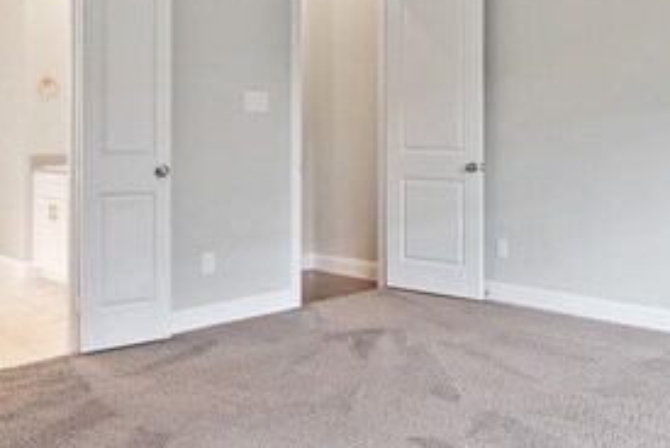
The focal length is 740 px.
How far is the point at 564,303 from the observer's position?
4554mm

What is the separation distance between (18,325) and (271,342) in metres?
1.59

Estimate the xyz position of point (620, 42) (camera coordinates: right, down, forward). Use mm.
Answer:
(1692, -1074, 4134)

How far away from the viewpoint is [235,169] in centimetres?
452

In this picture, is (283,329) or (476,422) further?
(283,329)

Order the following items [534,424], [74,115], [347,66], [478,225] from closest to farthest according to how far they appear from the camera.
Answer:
[534,424], [74,115], [478,225], [347,66]

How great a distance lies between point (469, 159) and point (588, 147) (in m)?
0.82

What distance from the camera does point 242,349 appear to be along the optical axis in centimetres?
399

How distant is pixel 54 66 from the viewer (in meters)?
6.08

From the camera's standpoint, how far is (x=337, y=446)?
273cm

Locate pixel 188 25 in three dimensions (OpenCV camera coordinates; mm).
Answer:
(-805, -1132, 4231)

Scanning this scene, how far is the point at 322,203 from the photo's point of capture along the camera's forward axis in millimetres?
6412

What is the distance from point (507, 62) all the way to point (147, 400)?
300cm

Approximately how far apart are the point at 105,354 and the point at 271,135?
1.58 metres

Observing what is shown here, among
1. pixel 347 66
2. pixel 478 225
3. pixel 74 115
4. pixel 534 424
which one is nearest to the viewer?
pixel 534 424

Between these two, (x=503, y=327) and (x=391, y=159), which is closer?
(x=503, y=327)

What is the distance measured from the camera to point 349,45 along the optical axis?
19.8 feet

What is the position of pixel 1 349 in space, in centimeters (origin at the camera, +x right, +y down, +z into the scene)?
(-169, 62, 416)

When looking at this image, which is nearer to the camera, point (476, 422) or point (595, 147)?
point (476, 422)

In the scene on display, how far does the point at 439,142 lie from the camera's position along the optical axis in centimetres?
503

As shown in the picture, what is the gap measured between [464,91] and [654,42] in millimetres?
1303

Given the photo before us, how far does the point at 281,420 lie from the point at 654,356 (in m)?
1.91

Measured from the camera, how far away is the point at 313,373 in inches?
140
